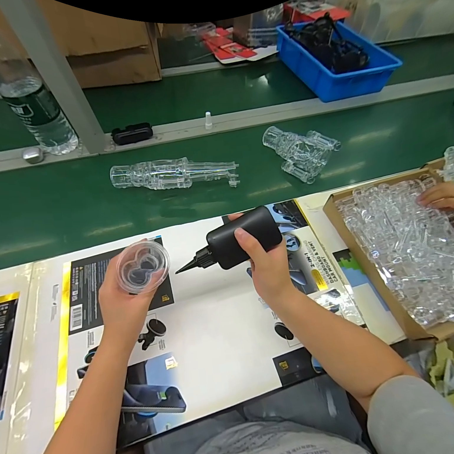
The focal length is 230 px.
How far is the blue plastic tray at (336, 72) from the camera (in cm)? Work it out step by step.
Edges: (277, 28), (379, 91)
Actual span ≈ 44.6 cm
Span in the image = sqrt((379 - 277)^2 + (91 - 28)^2) = 120 px
Distance from the camera = focal length * actual span / span in the image = 230 * 44.6 / 120 = 85.5 cm
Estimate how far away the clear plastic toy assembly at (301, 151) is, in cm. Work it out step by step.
Edges: (266, 129), (326, 164)
Actual span ≈ 18.6 cm
Span in the image = sqrt((326 - 266)^2 + (164 - 129)^2) = 69 px
Distance from the camera = focal length * actual span / span in the image = 230 * 18.6 / 69 = 62.0 cm
